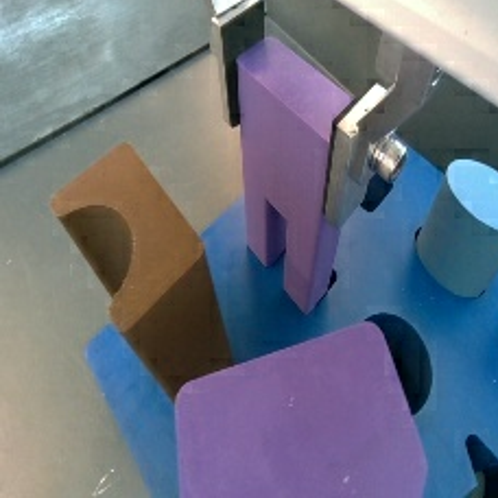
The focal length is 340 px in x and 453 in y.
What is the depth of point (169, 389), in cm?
12.4
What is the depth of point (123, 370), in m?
0.184
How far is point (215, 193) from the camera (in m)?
0.301
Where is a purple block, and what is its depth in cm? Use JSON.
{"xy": [324, 418], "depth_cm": 7.7}
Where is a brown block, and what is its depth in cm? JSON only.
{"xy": [151, 263], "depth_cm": 9.7}
